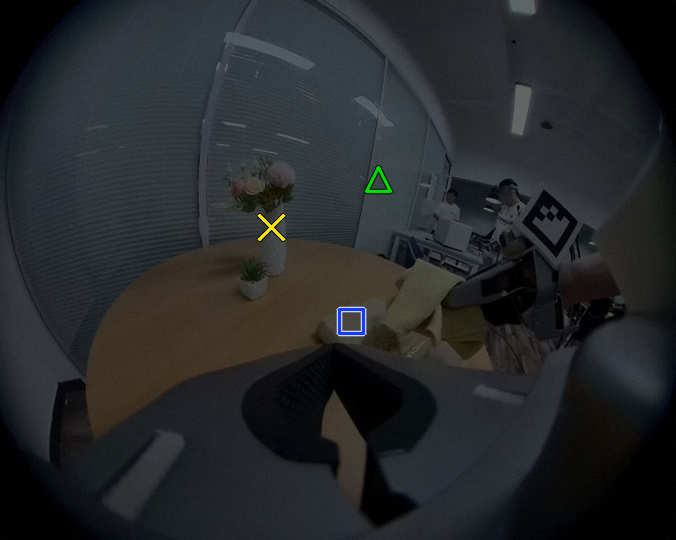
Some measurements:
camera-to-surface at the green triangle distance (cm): 125.3
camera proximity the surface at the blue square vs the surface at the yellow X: surface at the blue square
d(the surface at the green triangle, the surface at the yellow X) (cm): 122.2
